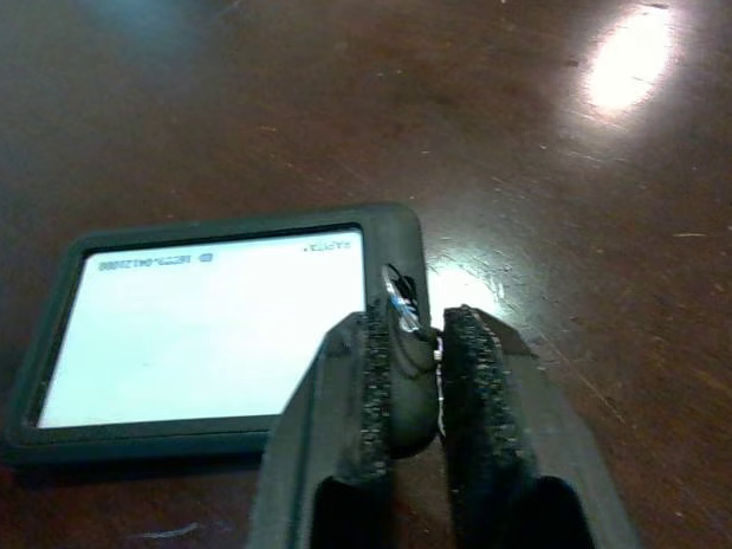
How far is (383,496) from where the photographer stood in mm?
65

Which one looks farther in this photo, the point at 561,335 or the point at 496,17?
the point at 496,17

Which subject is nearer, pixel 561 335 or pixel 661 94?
pixel 561 335

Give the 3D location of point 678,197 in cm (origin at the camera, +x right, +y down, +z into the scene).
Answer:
(9.0, -2.2, 13.4)

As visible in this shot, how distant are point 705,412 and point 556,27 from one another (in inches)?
5.50

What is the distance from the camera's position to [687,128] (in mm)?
146

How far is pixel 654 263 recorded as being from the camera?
0.126 meters

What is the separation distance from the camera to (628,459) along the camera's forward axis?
0.104m

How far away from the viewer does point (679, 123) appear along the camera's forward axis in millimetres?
147

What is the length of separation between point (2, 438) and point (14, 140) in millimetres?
124

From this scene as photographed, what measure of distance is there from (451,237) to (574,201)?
0.038m

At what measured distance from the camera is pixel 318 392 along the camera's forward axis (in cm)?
7.8

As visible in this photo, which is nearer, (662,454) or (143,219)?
(662,454)

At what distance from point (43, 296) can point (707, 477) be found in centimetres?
17.5

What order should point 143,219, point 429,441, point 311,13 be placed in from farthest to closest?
point 311,13, point 143,219, point 429,441

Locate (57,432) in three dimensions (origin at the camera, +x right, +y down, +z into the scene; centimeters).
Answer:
(-7.0, 3.6, 10.8)

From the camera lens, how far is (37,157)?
0.569 ft

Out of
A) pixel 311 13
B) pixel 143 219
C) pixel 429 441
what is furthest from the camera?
pixel 311 13

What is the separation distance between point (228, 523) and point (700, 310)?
0.409ft

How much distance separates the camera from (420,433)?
99 millimetres

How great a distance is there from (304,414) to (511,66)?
145 mm

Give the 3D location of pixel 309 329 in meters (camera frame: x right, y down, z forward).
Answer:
(-0.014, 0.013, 0.115)

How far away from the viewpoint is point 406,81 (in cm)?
16.8
